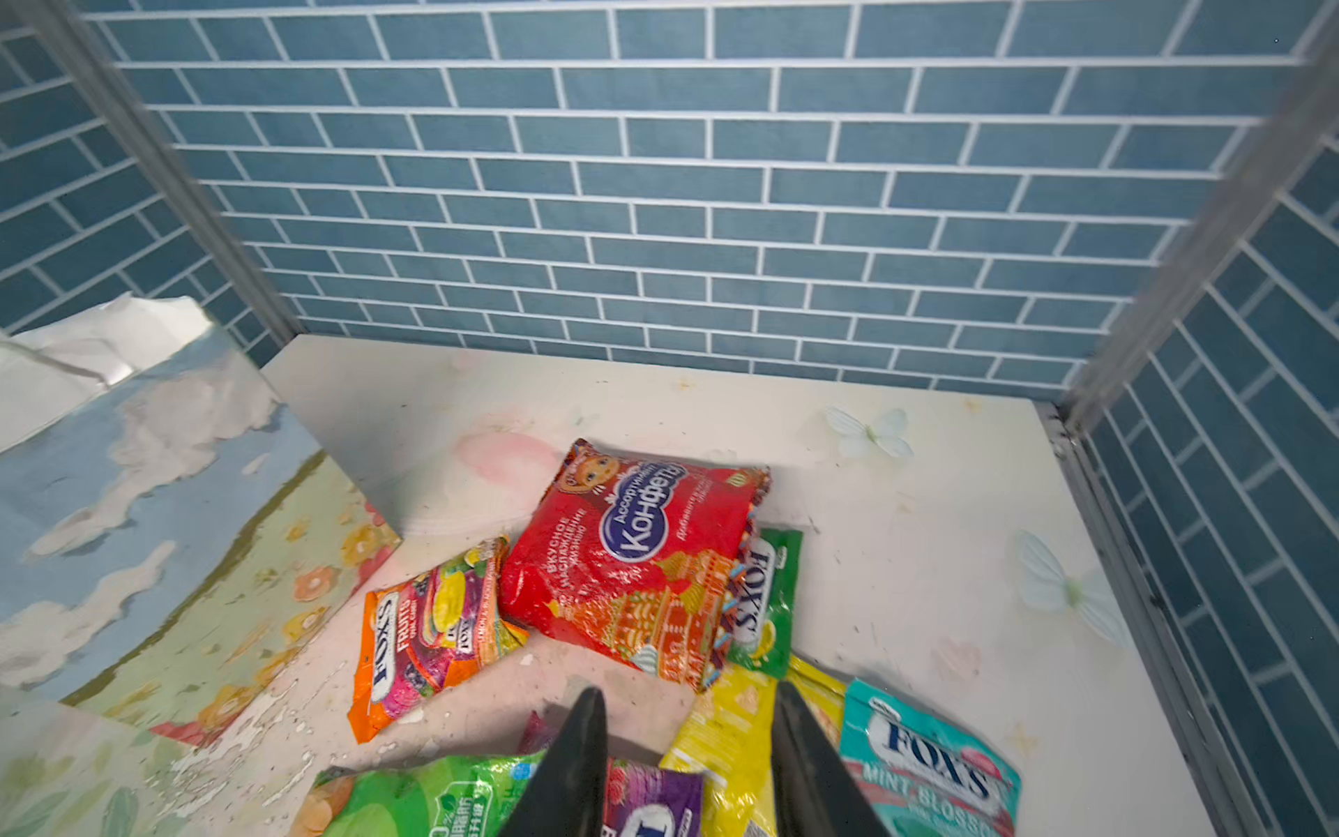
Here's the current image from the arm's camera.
Let's figure out how wide the large red packet at pixel (625, 553) is.
[A] 20 centimetres [B] 38 centimetres
[A] 20 centimetres
Work out how far the metal edge strip at pixel (202, 216) is from the camera's viewpoint.
[A] 66 centimetres [B] 36 centimetres
[A] 66 centimetres
Estimate depth: the green chips packet at pixel (764, 617).
[A] 20 centimetres [B] 42 centimetres
[B] 42 centimetres
distance from camera to the large red packet at pixel (625, 553)?
[A] 27 centimetres [B] 63 centimetres [C] 41 centimetres [D] 18 centimetres
[C] 41 centimetres
